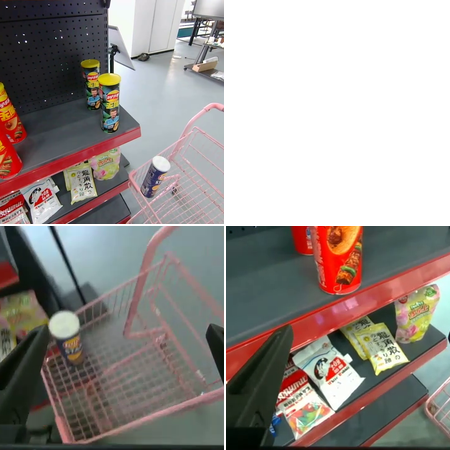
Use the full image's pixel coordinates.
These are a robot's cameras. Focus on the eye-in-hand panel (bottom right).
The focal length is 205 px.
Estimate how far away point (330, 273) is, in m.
0.271
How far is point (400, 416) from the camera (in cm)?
100.5
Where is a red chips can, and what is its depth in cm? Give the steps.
Pixel: (338, 257)
Endpoints: (315, 260), (362, 260)
Size in the image = 362 − 315 = 47 px
Physical size ≈ 6.2 cm
Distance = focal length × physical size / size in the image = 205 × 6.2 / 47 = 27.0 cm
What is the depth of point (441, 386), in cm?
101.7
